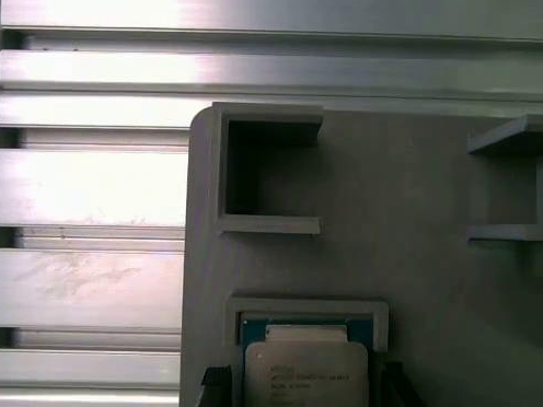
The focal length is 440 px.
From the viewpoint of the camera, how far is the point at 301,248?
0.17 m

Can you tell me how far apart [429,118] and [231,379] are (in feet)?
0.40

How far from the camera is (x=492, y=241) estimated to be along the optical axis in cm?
16.5

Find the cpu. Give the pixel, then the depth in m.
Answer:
[305, 395], 0.144 m

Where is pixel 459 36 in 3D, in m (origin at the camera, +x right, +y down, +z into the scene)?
(0.077, -0.068, 0.176)

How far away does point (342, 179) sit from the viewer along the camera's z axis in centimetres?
16.7

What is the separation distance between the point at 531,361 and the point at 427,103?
109 mm

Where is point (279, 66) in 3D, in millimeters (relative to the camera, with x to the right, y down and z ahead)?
(3, -56, 177)

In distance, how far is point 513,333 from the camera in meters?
0.16

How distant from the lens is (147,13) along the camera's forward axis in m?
0.18

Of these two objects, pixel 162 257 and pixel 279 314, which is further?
pixel 162 257

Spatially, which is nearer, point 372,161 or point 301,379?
point 301,379

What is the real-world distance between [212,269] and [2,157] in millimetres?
97

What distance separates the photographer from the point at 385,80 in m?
0.18

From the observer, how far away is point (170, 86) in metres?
0.18

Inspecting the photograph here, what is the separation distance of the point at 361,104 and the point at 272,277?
0.08 meters

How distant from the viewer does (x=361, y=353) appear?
14.7 cm
